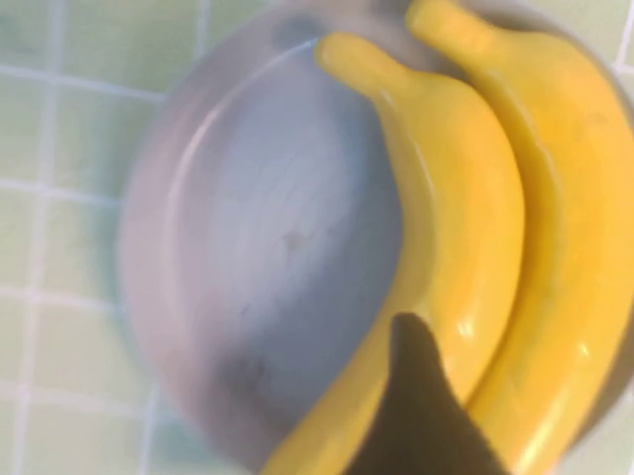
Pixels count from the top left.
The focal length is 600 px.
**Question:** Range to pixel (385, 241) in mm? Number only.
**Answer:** 234

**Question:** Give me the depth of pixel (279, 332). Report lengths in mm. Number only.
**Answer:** 239

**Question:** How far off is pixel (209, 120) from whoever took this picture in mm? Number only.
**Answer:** 225

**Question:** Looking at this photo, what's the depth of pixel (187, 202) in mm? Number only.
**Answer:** 230

